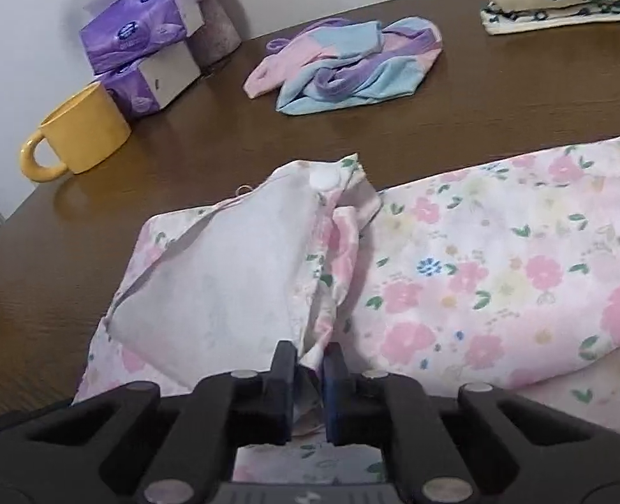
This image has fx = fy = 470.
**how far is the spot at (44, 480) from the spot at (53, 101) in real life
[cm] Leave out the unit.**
119.0

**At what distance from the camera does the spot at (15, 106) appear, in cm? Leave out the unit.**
107.7

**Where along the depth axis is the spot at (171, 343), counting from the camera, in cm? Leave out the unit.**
17.4

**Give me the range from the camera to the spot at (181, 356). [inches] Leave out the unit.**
6.8

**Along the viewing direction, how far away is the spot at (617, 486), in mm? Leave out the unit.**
50

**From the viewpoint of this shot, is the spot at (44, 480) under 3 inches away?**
Yes.

